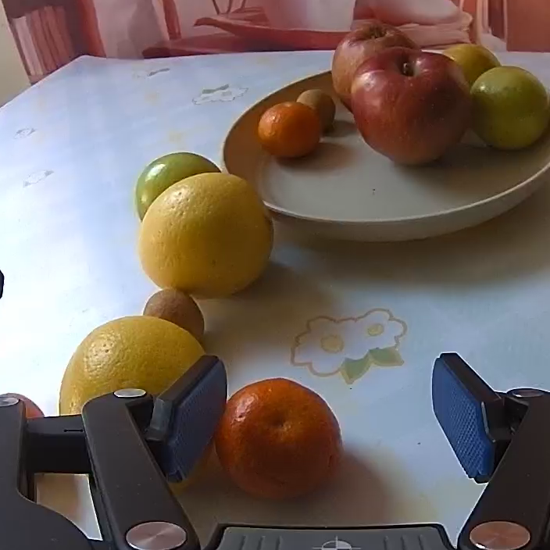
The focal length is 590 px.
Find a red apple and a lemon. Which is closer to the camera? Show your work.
Red apple: pixel (410, 97), depth ≈ 28.0 cm
Lemon: pixel (206, 234), depth ≈ 23.1 cm
Depths: 23.1 < 28.0
Answer: lemon
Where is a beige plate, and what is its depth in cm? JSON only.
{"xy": [341, 192], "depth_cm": 31.2}
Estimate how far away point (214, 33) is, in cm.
69.8
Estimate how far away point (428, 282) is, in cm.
25.2
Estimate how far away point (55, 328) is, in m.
0.26
